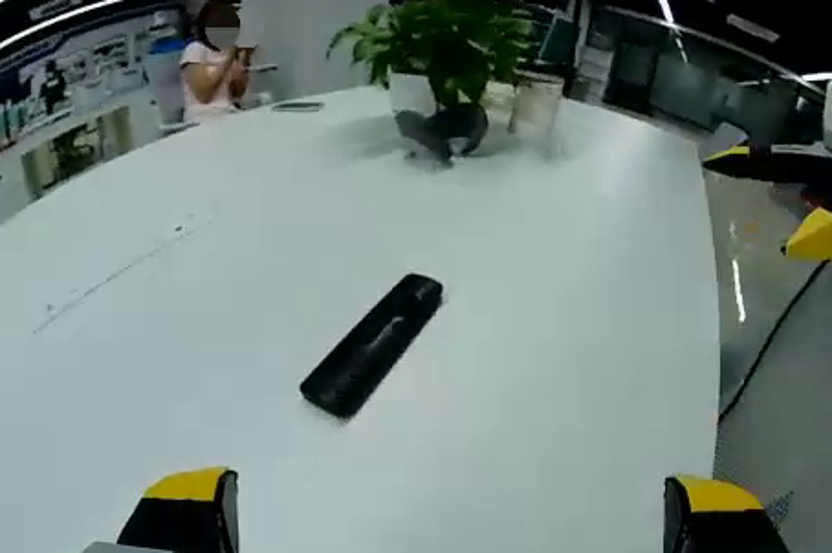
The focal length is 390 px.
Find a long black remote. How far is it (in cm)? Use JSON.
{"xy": [352, 370], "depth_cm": 25.7}
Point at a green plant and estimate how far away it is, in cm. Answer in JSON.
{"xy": [459, 41], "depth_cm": 57.0}
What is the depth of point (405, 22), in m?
0.586
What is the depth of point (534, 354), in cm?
30.3
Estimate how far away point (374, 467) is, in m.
0.213
